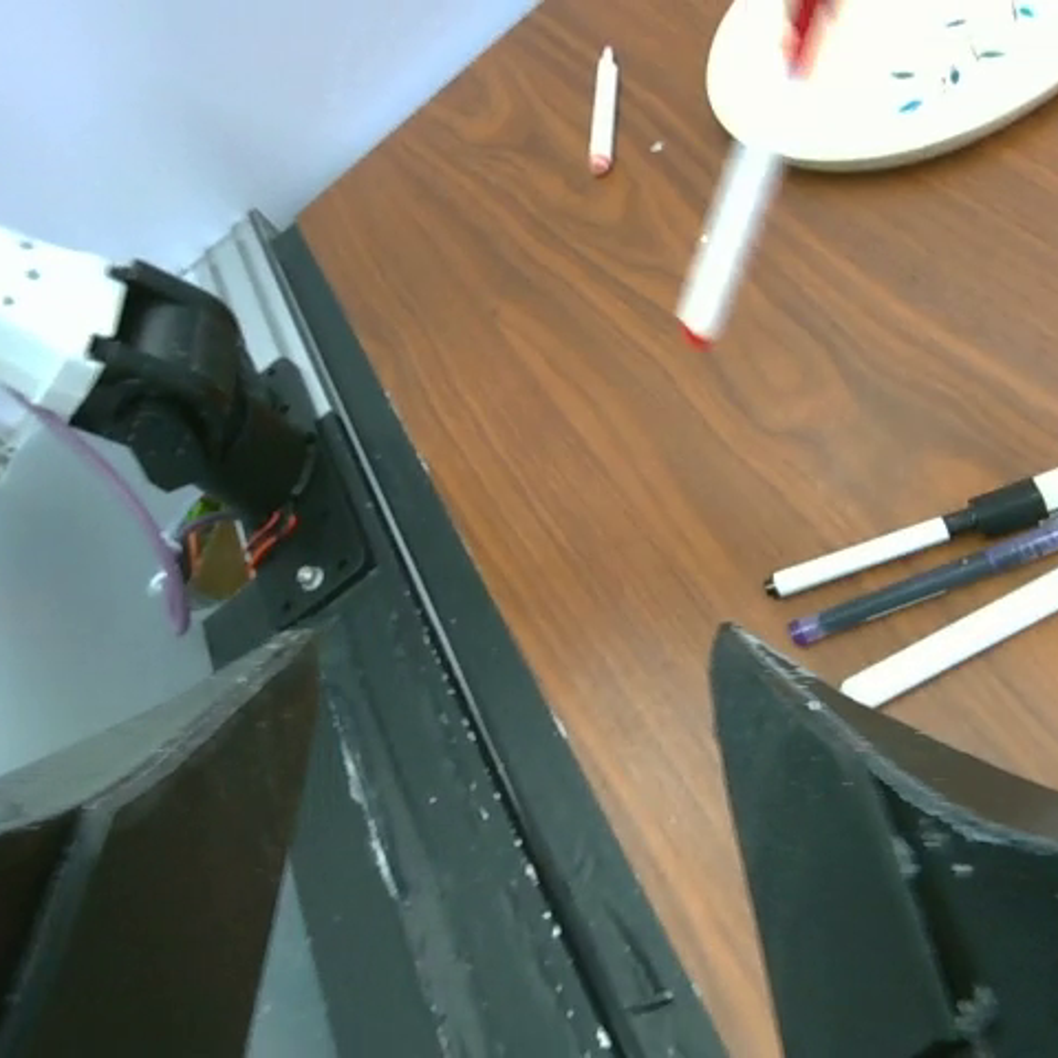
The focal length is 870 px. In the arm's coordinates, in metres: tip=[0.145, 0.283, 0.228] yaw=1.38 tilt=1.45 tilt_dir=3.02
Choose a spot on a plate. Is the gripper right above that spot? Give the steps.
Plate: at (913, 78)
Going straight down, the gripper lands at: (799, 866)
Offset right in the picture ≈ 0.123 m
Offset up in the picture ≈ 0.354 m
Picture right, in the arm's axes = (cos(yaw), sin(yaw)) = (cos(1.38), sin(1.38)) = (0.190, 0.982)
Picture up, in the arm's axes = (-sin(yaw), cos(yaw)) = (-0.982, 0.190)
Move = offset right × picture right + offset up × picture up = 0.123 × (0.190, 0.982) + 0.354 × (-0.982, 0.190) = (-0.324, 0.188) m
New position = tip + move = (0.145, 0.283) + (-0.324, 0.188) = (-0.179, 0.471) m
Length of the move = √((-0.324)² + 0.188²) = 0.375 m
Lined up (within 0.02 m)? 0.375 ≥ 0.02, so no
